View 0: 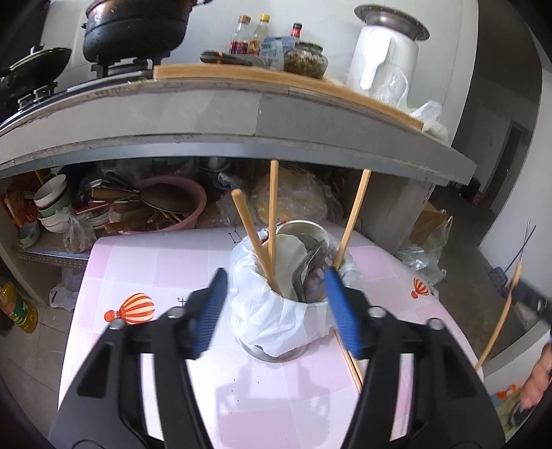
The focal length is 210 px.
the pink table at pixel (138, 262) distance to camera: 12.5 inches
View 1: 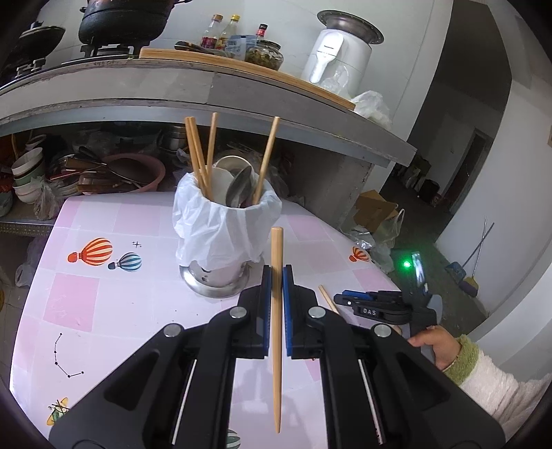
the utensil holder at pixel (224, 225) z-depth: 8.6 inches
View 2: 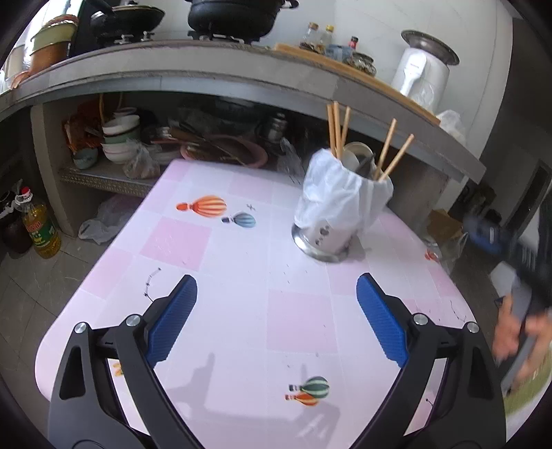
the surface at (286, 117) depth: 31.8 inches
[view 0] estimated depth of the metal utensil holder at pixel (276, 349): 7.0 inches
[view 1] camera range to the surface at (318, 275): 16.3 inches
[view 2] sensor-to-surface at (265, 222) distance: 15.7 inches
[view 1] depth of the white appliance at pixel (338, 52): 20.7 inches
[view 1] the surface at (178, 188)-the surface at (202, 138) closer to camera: the surface at (178, 188)
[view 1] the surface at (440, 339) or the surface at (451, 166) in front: the surface at (440, 339)
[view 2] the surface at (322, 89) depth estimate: 13.6 inches
